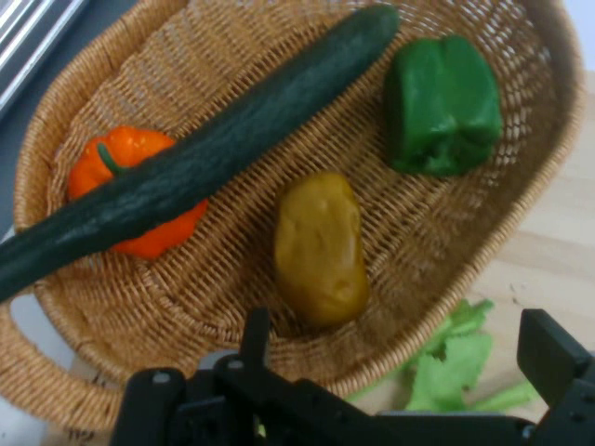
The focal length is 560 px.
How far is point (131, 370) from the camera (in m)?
0.286
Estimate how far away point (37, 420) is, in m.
0.336
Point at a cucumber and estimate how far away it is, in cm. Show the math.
Location: (231, 138)
Edge pixels: (186, 137), (219, 188)
Span in pixels = √((219 − 186)² + (188 − 137)²) = 61 px
True span ≈ 3.3 cm
Depth = focal length × true span ÷ span in pixels = 560 × 3.3 ÷ 61 = 30.3 cm
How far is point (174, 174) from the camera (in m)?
0.294
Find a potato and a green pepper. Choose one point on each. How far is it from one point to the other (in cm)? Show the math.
Potato: at (322, 247), depth ≈ 31.6 cm
Green pepper: at (442, 103), depth ≈ 33.3 cm
Gap across the image ≈ 11.1 cm
Depth gap = 33.3 − 31.6 = 1.7 cm
Distance = √(gap across the image² + depth gap²) = √(11.1² + 1.7²) = 11.2 cm
